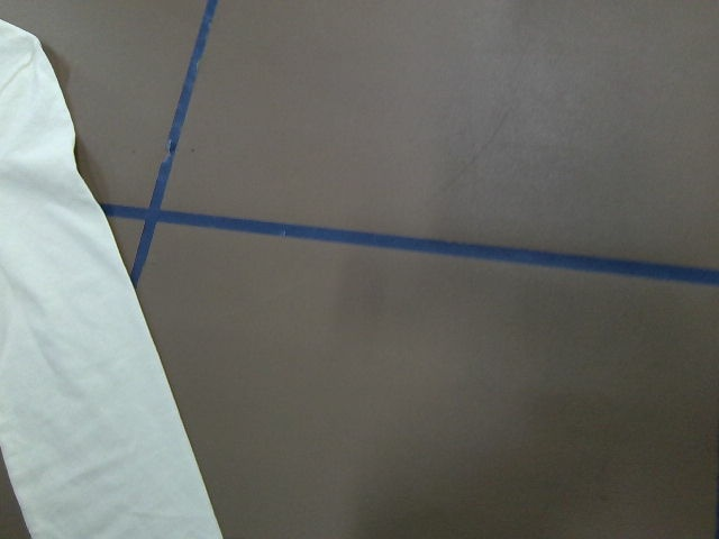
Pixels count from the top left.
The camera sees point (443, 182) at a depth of 36 centimeters.
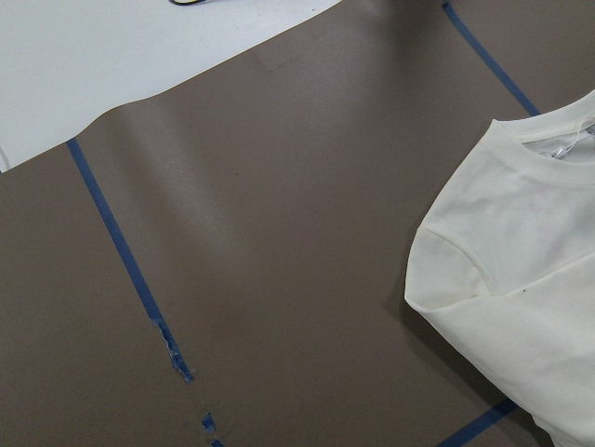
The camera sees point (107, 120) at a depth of 42 centimeters.
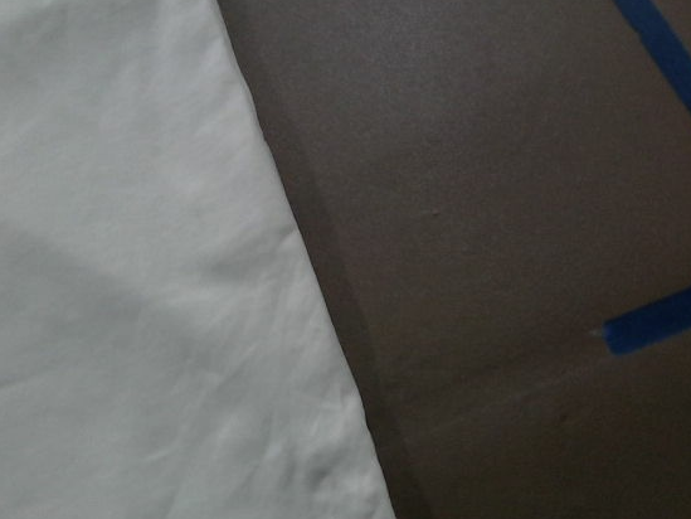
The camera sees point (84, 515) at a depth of 18 centimeters.
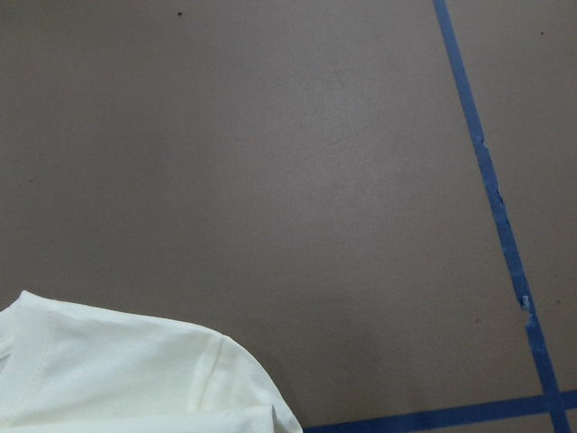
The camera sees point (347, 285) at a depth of 27 centimeters.
